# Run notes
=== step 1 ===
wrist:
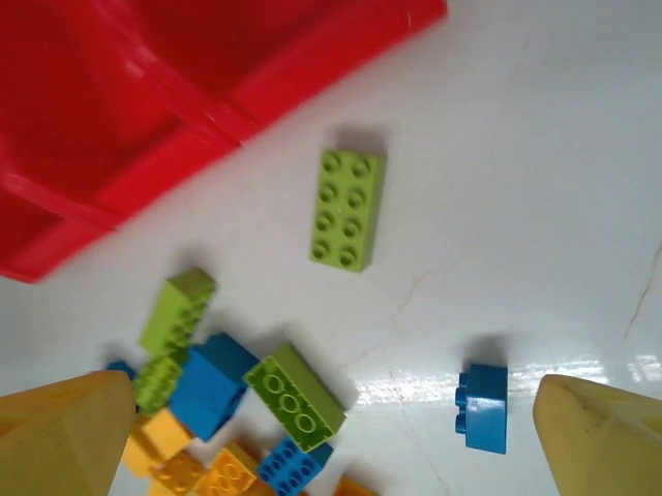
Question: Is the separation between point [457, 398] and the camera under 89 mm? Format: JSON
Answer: {"estimate": false}

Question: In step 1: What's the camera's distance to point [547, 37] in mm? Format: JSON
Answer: {"estimate_mm": 179}

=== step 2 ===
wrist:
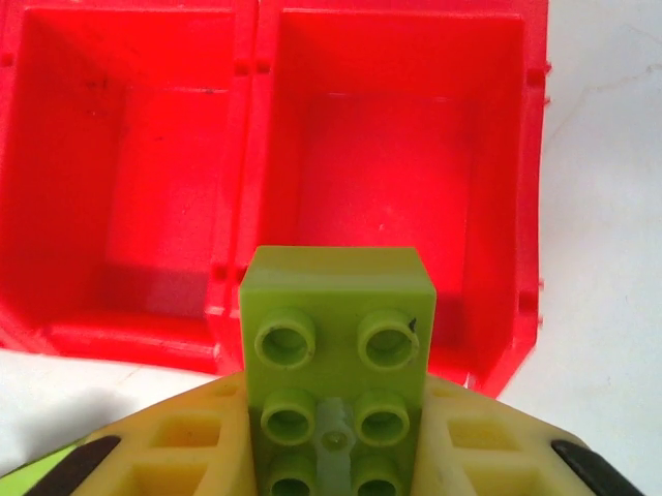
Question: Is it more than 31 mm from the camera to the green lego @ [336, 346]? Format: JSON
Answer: {"estimate": true}

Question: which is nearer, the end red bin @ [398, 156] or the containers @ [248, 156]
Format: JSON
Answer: {"estimate": "containers"}

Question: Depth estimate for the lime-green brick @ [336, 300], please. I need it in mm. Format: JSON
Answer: {"estimate_mm": 66}

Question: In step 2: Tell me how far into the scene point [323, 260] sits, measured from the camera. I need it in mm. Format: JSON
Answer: {"estimate_mm": 76}

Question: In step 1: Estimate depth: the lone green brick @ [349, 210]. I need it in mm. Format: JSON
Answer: {"estimate_mm": 216}

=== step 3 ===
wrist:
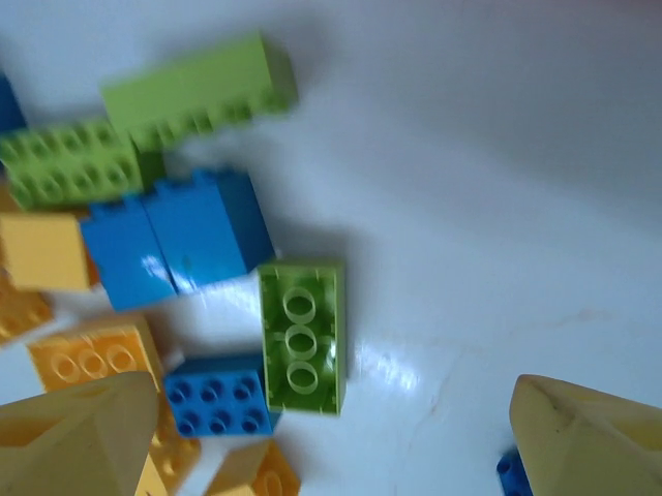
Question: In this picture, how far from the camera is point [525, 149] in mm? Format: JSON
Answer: {"estimate_mm": 151}

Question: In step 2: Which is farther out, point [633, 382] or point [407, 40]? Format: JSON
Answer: {"estimate": "point [633, 382]"}

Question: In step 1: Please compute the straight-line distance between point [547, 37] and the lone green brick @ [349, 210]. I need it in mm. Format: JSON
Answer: {"estimate_mm": 120}

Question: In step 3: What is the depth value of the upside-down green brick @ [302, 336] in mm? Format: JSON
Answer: {"estimate_mm": 168}

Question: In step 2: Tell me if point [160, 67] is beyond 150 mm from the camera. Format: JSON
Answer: {"estimate": true}

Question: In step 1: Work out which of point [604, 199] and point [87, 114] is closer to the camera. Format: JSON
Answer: {"estimate": "point [604, 199]"}

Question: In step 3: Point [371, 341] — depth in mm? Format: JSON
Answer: {"estimate_mm": 181}

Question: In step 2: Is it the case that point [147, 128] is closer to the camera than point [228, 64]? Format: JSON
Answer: {"estimate": false}

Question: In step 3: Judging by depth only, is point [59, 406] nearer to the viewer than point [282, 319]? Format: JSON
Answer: {"estimate": true}

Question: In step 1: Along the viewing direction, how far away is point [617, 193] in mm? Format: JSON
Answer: {"estimate_mm": 182}

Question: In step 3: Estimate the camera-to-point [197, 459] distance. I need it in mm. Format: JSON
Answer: {"estimate_mm": 211}

